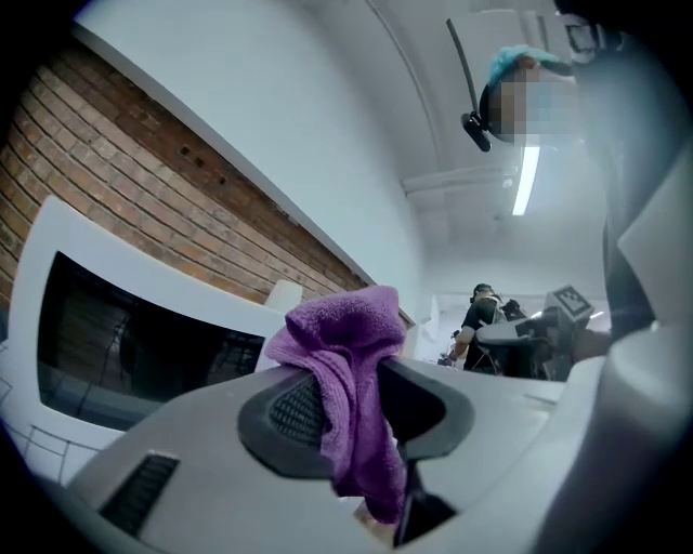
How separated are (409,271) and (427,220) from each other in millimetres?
1189

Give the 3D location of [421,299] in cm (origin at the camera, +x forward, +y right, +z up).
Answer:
(286.3, 133.7, -44.6)

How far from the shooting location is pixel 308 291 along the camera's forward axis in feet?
2.93

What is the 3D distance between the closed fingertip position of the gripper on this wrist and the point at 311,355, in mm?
37

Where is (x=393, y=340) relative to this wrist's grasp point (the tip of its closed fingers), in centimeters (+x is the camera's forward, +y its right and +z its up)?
(-1.4, 1.9, 1.3)

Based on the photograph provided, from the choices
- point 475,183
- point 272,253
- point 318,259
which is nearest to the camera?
point 272,253

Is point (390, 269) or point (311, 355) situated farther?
point (390, 269)

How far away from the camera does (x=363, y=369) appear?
0.09 m

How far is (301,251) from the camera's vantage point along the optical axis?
84.6cm

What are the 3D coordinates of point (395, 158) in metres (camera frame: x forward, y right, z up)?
(1.644, 0.543, 1.365)

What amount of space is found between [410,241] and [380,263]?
3.366 feet

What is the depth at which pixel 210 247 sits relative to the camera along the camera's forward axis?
1.610ft

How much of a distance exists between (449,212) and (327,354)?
2.97 meters

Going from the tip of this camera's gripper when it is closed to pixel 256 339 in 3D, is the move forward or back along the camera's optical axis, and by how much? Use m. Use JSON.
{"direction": "forward", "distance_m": 0.095}

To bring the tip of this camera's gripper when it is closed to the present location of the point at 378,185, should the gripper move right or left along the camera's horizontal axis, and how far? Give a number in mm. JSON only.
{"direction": "right", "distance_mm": 238}

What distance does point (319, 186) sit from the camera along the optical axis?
74.2 cm

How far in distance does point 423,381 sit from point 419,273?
2.80 metres

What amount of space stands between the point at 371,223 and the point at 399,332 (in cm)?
117.8

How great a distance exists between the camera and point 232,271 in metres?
0.56

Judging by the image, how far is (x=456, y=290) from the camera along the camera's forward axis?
8.623ft

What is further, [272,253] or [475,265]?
[475,265]

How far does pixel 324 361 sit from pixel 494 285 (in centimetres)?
337.0

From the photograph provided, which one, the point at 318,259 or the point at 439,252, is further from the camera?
the point at 439,252

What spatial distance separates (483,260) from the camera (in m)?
2.53

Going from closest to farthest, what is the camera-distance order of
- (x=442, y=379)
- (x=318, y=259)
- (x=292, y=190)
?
(x=442, y=379), (x=292, y=190), (x=318, y=259)

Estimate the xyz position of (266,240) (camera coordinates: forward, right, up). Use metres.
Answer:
(0.684, -0.369, 0.154)

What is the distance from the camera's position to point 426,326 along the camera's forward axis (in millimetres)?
3033
